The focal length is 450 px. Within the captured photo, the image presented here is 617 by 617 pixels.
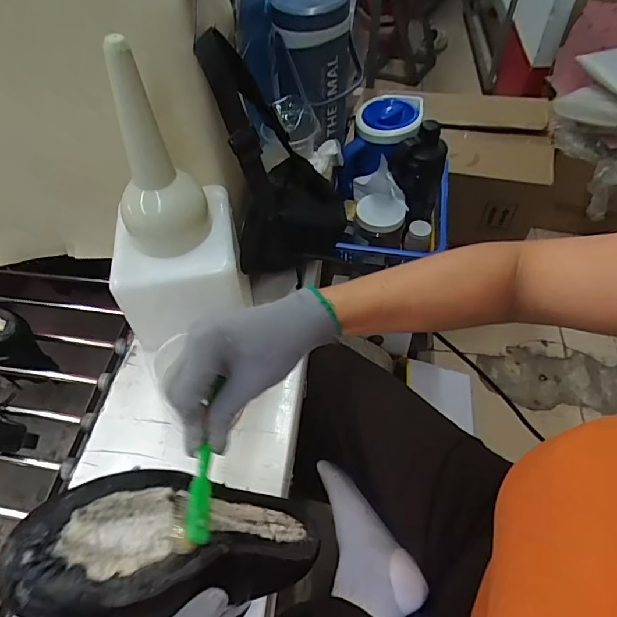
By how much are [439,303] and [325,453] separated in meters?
0.39

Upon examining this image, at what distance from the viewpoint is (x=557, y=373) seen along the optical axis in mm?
1404

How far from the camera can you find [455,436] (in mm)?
617

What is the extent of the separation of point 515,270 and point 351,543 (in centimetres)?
39.8

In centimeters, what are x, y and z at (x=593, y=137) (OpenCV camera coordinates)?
(93.9, -56.7, 153.8)

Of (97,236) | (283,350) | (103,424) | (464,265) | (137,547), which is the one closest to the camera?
(137,547)

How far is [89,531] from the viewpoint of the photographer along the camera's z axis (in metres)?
0.24

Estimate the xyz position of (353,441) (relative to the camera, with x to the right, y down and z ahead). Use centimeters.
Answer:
(6.5, 19.8, 66.8)

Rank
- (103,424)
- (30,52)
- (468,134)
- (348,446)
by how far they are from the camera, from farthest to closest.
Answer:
1. (468,134)
2. (348,446)
3. (103,424)
4. (30,52)

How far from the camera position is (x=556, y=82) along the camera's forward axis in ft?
5.77

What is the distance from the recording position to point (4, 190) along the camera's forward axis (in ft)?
1.81

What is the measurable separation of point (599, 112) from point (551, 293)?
54.62 inches

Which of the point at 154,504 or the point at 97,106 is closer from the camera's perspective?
the point at 154,504

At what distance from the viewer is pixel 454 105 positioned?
1.16 metres

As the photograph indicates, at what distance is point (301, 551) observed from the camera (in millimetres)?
349

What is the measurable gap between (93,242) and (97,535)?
0.47 metres

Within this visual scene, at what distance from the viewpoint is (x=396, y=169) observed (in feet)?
2.71

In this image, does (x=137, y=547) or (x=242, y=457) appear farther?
(x=242, y=457)

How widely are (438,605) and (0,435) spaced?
0.54 meters

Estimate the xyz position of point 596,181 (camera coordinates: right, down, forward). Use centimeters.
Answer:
(91.5, -40.5, 148.0)

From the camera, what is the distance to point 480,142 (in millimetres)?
1153

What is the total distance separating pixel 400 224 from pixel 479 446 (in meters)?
0.42

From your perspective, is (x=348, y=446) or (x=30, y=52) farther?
(x=348, y=446)
